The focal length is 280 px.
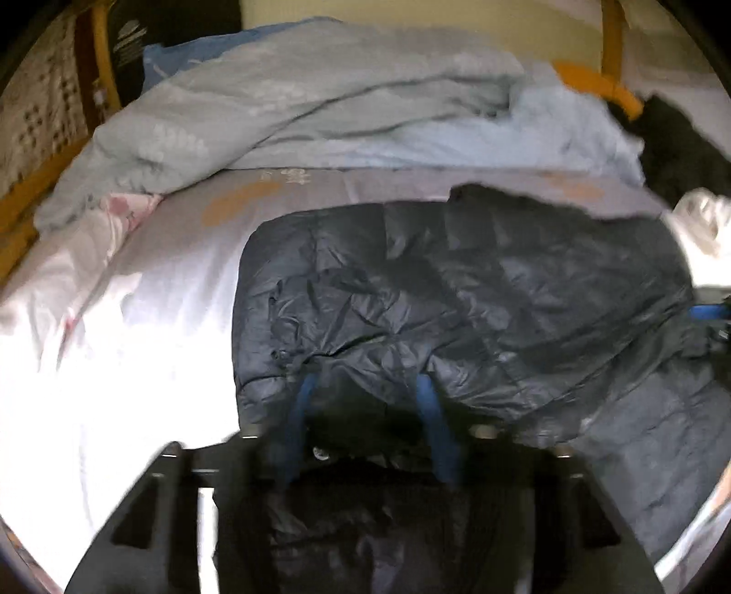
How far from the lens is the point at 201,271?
0.900ft

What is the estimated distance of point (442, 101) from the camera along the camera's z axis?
43.8cm

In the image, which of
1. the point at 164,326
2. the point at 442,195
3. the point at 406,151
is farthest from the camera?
the point at 406,151

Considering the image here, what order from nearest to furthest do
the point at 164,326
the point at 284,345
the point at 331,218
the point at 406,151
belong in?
the point at 284,345, the point at 331,218, the point at 164,326, the point at 406,151

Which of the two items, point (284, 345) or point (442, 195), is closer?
point (284, 345)

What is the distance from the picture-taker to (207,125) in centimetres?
37.4

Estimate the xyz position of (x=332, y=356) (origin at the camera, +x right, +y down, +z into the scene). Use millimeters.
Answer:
(-17, 28, 151)

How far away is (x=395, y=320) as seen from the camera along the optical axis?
16.1 cm

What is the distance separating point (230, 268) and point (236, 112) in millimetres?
329

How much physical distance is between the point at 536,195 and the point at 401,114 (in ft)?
0.909

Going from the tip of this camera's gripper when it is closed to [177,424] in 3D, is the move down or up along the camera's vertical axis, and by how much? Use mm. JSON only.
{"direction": "down", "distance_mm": 54}

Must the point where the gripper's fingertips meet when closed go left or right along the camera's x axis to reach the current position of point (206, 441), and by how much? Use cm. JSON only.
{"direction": "left", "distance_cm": 10.8}

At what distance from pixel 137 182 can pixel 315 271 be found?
531mm

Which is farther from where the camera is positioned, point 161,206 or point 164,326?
point 161,206

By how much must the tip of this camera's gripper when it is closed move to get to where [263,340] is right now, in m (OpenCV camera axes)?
(-0.058, -0.014, 0.025)

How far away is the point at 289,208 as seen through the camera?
348 millimetres

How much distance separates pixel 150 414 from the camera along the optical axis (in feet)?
0.538

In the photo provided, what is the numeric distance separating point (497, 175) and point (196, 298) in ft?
1.524

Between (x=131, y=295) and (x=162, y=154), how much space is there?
32.2cm

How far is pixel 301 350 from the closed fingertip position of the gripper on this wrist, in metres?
0.042

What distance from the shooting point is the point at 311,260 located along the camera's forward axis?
177mm

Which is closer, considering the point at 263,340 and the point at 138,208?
the point at 263,340

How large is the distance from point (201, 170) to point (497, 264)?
51.9 centimetres

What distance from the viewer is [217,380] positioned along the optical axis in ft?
0.612

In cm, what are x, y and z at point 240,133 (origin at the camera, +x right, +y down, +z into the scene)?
(-21.9, -30.3, 39.5)

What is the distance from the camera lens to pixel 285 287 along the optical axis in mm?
170

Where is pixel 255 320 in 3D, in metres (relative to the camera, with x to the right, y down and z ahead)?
(-0.066, 0.009, 0.161)
